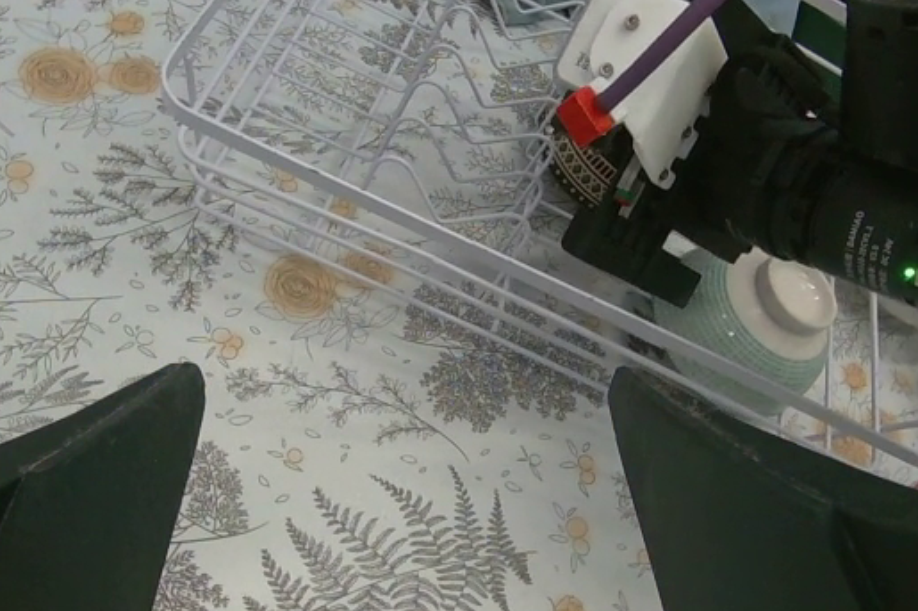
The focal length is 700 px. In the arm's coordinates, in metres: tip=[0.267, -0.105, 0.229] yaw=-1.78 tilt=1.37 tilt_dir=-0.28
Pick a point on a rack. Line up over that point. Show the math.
Rack: at (357, 65)
Spot straight below the gripper: (260, 533)
Offset right in the picture ≈ 0.029 m
Offset up in the picture ≈ 0.296 m
Picture right, in the arm's axes = (cos(yaw), sin(yaw)) = (cos(-1.78), sin(-1.78)) = (-0.208, -0.978)
Picture up, in the arm's axes = (-sin(yaw), cos(yaw)) = (0.978, -0.208)
Move = offset right × picture right + offset up × picture up = 0.029 × (-0.208, -0.978) + 0.296 × (0.978, -0.208) = (0.283, -0.090) m
Target = tip + move = (0.267, -0.105) + (0.283, -0.090) = (0.550, -0.195) m
Distance to move = √(0.283² + (-0.090)²) = 0.297 m
Lined up to begin with (within 0.02 m)? 0.297 ≥ 0.02, so no
